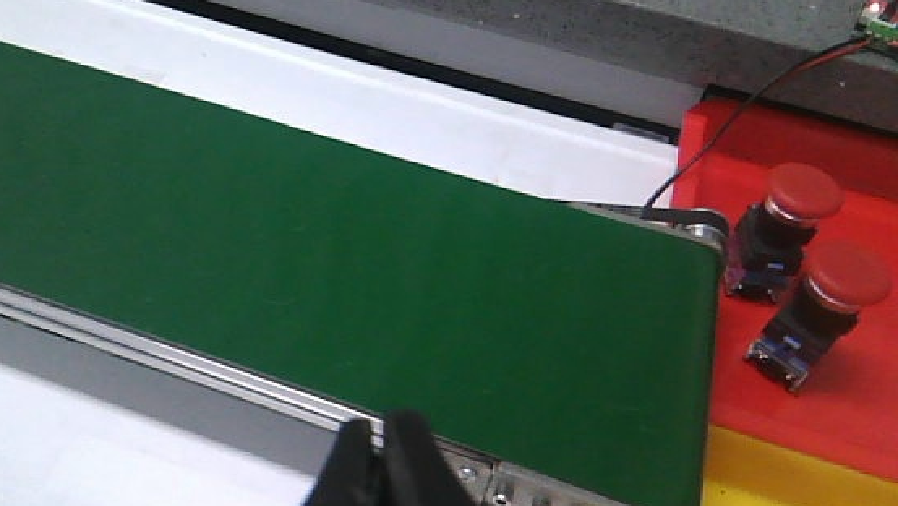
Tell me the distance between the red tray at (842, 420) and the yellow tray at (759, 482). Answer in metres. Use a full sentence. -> The direct distance between the red tray at (842, 420) and the yellow tray at (759, 482) works out to 0.069 m.
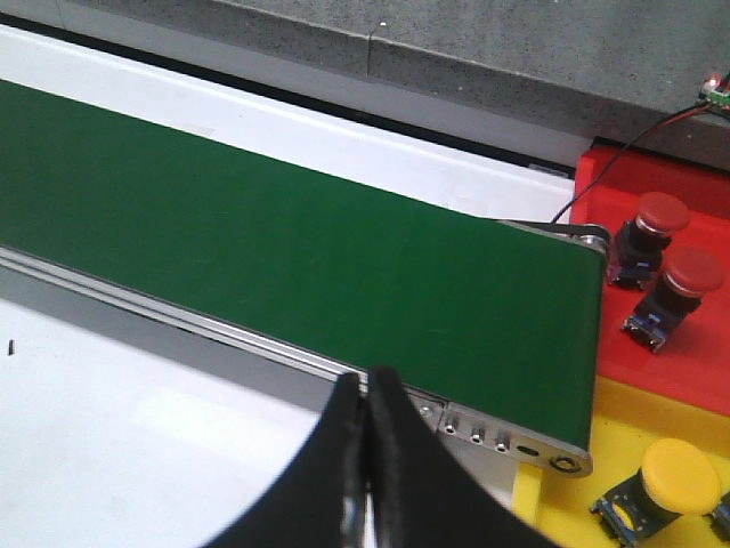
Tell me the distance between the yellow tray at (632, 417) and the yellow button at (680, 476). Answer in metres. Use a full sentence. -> The direct distance between the yellow tray at (632, 417) and the yellow button at (680, 476) works out to 0.099 m.
